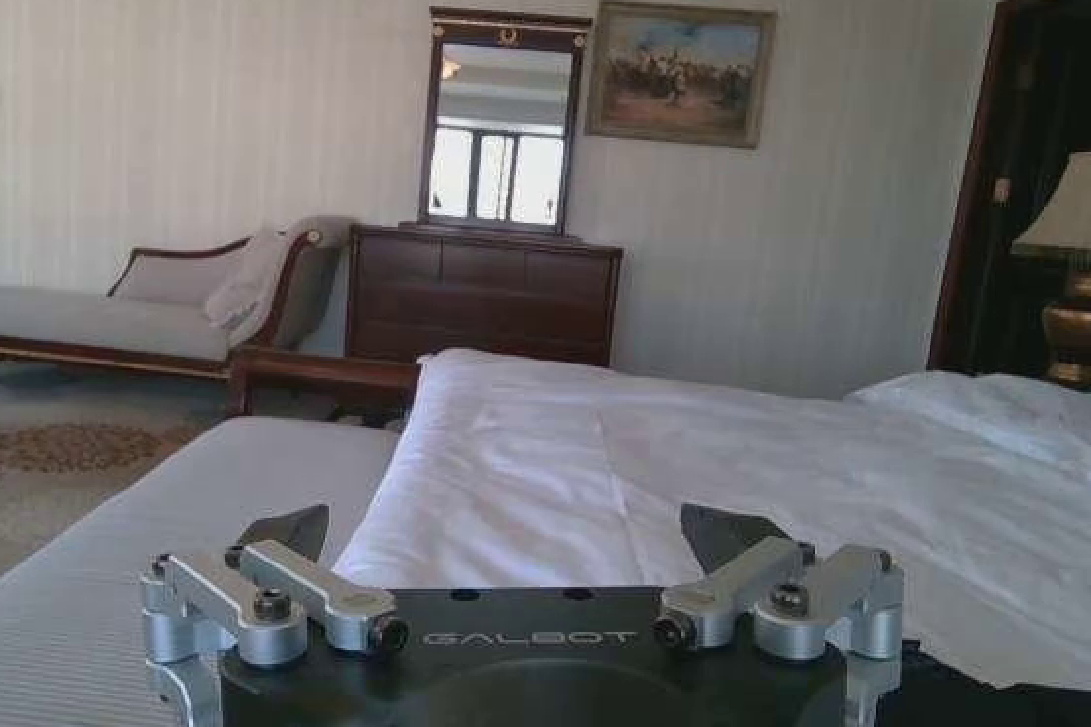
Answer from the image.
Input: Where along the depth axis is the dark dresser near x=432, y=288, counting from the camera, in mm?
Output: That's 3345 mm.
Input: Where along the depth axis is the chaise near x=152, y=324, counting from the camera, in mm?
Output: That's 3253 mm.
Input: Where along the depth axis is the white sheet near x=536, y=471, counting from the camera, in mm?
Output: That's 1086 mm.
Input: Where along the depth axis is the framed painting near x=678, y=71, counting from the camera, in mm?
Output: That's 3587 mm.
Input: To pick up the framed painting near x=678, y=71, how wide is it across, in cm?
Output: I'd estimate 78.9 cm.
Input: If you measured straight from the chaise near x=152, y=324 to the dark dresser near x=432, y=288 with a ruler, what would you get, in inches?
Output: Estimated: 46.6 in.
